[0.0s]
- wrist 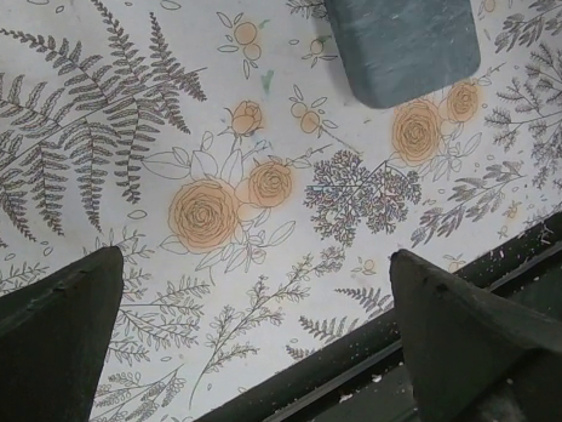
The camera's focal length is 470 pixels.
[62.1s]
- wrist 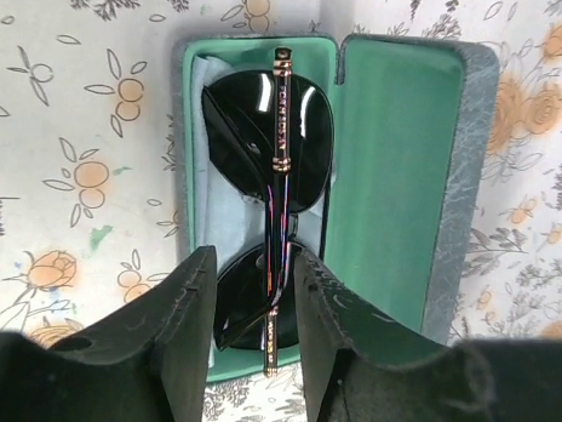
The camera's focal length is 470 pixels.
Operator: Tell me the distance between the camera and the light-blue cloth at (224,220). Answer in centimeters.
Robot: about 21 centimetres
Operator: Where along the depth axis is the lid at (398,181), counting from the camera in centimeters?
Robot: about 18 centimetres
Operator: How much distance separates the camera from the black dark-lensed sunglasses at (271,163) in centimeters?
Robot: about 19 centimetres
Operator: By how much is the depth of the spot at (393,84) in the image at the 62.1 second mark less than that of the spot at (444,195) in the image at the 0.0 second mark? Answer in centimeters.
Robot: 16 centimetres
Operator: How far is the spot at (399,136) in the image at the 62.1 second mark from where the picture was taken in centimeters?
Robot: about 17 centimetres
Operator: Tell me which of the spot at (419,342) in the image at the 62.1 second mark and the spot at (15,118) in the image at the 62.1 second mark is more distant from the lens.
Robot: the spot at (15,118) in the image at the 62.1 second mark
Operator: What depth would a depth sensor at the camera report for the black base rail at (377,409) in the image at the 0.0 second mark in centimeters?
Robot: about 34 centimetres
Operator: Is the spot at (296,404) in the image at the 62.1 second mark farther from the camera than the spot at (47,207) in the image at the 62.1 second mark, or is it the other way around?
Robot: the spot at (296,404) in the image at the 62.1 second mark
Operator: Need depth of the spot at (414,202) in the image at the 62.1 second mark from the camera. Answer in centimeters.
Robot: about 17 centimetres
